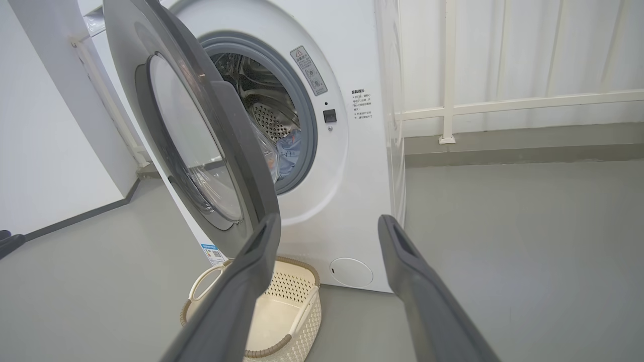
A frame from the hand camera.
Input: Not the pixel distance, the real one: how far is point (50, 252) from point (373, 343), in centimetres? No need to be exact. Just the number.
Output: 163
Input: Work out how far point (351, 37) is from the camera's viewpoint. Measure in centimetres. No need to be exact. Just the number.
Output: 35
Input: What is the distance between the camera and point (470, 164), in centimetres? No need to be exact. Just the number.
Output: 108
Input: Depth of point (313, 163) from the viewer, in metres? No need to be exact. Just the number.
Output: 0.50
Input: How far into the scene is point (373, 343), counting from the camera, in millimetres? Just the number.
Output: 505
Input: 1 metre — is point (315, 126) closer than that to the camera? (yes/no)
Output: Yes.
